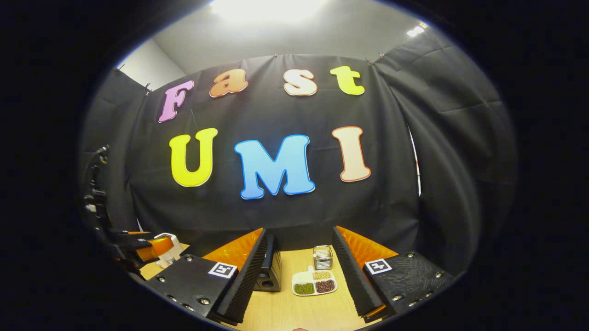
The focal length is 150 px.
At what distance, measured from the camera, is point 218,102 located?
2.174 feet

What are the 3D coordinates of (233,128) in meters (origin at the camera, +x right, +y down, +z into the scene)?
(-0.318, -0.231, 0.669)

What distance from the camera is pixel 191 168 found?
0.632 meters

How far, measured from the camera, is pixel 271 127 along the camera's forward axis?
0.685 meters

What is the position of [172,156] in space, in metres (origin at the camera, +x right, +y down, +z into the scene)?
(-0.688, -0.077, 0.598)

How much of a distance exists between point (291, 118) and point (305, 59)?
566 mm

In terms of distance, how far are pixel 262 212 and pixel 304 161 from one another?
1.134 feet

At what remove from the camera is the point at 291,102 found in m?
0.700

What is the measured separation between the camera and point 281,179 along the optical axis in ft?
2.244

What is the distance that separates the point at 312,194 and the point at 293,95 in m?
0.595

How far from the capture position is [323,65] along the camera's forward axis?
0.740 metres

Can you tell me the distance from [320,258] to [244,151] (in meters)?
0.652

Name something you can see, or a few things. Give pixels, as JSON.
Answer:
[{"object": "bright light", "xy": [267, 7]}, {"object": "divided dish", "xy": [314, 285]}]

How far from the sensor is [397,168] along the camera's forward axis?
67.6 centimetres

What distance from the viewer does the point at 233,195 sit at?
2.201ft
